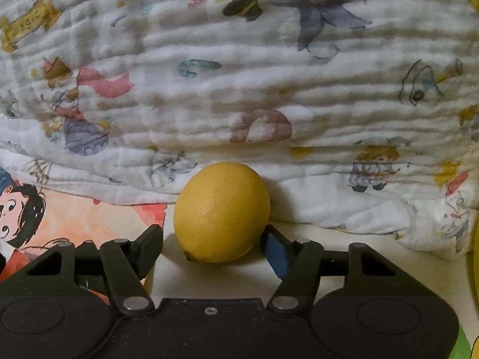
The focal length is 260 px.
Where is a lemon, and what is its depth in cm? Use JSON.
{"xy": [222, 206], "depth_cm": 12.0}
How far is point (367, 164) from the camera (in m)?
0.15
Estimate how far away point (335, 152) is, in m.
0.15
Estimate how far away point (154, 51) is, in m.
0.13
